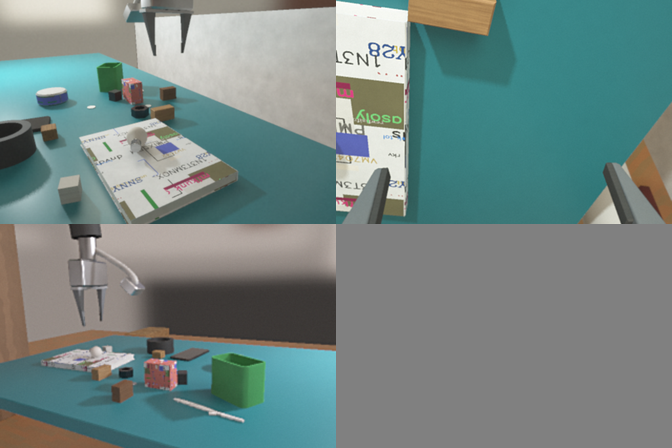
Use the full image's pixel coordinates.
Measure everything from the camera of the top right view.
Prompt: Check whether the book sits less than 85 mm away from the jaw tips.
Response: no

